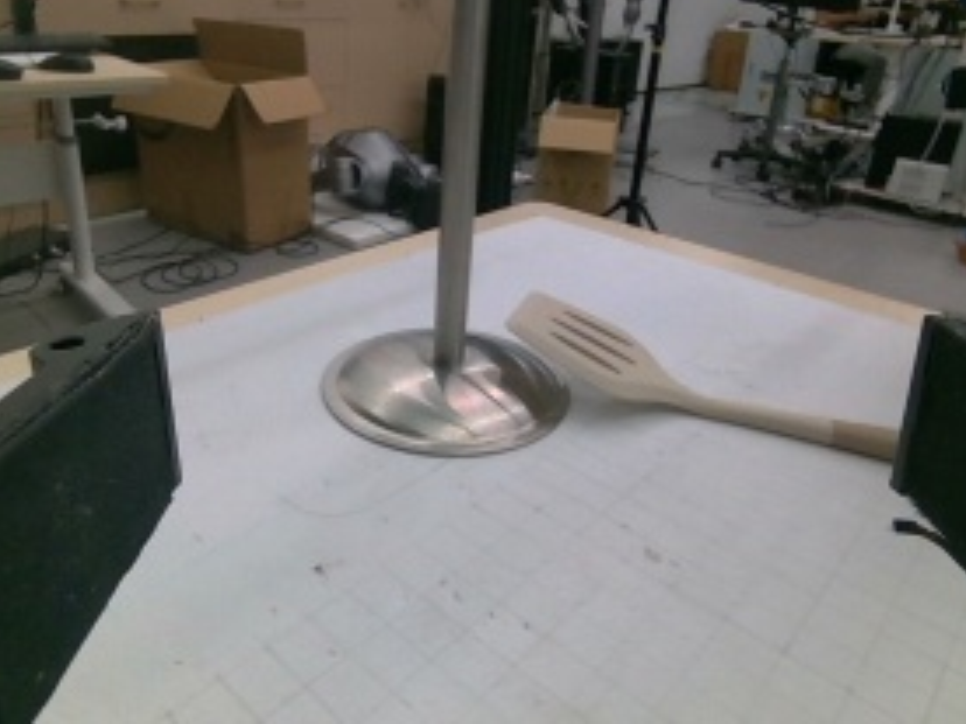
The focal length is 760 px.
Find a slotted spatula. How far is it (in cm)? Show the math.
Location: (603, 358)
Edges: (509, 318), (862, 454)
Span in the image = √((862 − 509)² + (454 − 318)²) = 378 px
Actual span ≈ 21.7 cm
Distance = focal length × actual span ÷ span in the image = 760 × 21.7 ÷ 378 = 43.6 cm
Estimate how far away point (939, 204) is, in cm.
304.1
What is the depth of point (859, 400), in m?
0.48
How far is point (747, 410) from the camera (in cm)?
44.8
